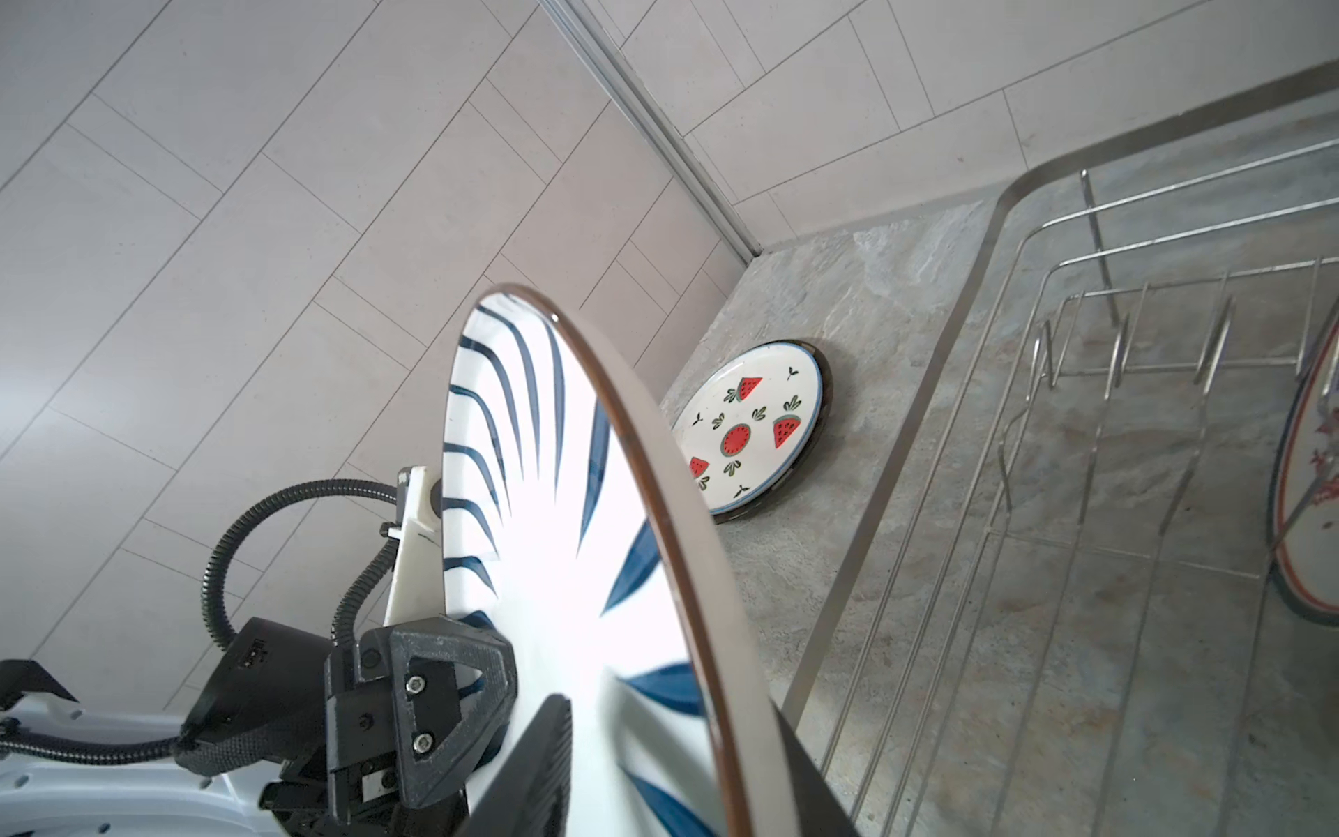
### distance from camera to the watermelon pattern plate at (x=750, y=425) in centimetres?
Approximately 49.9 cm.

